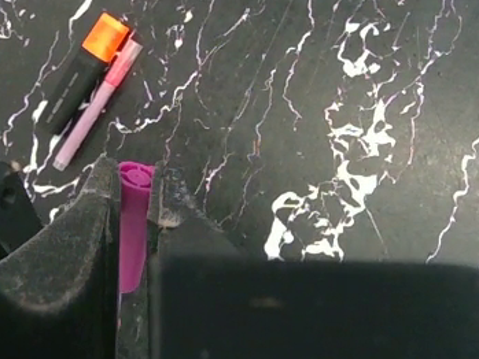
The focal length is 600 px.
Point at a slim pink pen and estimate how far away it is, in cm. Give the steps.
Location: (129, 54)
Opposite edges: (58, 167), (135, 43)
Size in the image = sqrt((135 - 58)**2 + (167 - 43)**2) = 146 px
True size ~ 11.8 cm
Depth = focal length * true size / size in the image = 600 * 11.8 / 146 = 48.5 cm
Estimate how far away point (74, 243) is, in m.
0.089
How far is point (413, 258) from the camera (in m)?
0.390
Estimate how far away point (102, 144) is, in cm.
47.8
